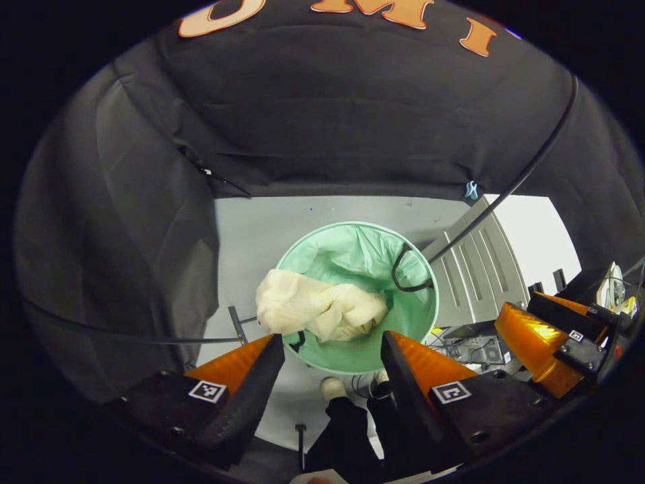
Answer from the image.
real distance pixel column 233, row 279 to pixel column 325, row 163 = 0.737m
d(pixel column 240, row 213, pixel column 170, row 144) = 0.579m
Distance (pixel column 304, row 119, pixel column 278, row 210) = 0.591m
camera depth of pixel column 304, row 119 = 0.619m
pixel column 325, row 163 distance from viewpoint = 0.839m
